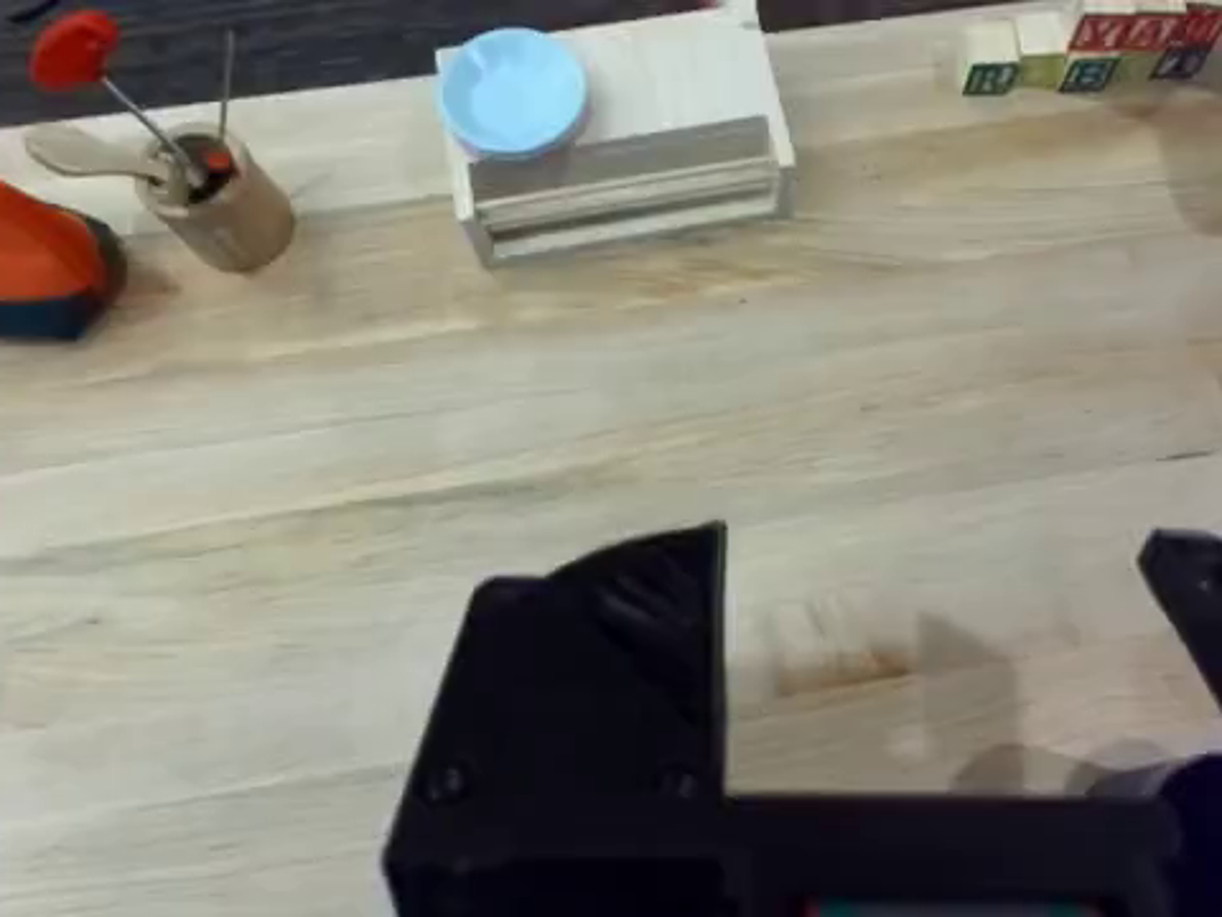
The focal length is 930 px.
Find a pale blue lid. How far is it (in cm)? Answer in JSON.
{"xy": [510, 95], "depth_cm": 49.9}
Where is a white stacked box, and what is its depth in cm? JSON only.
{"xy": [617, 156], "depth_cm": 51.4}
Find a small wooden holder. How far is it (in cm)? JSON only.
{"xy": [217, 207], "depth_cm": 49.0}
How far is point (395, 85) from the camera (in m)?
0.581
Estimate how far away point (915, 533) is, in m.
0.498
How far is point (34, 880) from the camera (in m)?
0.442
